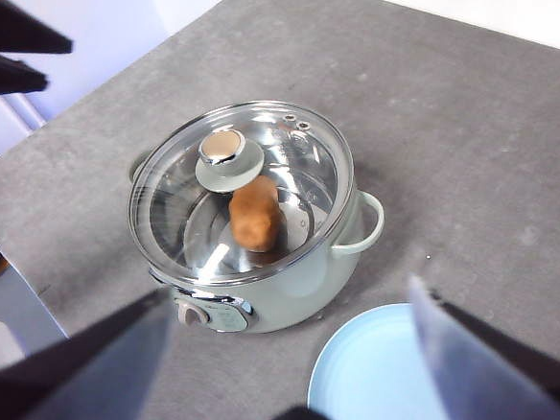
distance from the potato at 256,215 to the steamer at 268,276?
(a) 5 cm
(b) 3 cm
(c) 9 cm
(c)
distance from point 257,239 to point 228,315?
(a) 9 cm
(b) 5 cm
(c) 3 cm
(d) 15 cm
(a)
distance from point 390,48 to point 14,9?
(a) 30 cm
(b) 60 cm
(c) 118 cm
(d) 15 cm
(b)
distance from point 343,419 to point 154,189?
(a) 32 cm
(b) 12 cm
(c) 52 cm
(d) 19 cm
(a)
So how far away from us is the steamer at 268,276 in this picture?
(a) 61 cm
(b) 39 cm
(b)
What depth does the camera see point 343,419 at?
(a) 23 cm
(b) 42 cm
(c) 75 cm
(b)
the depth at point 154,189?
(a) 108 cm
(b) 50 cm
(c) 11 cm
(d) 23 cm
(b)
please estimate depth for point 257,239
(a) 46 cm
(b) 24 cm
(a)
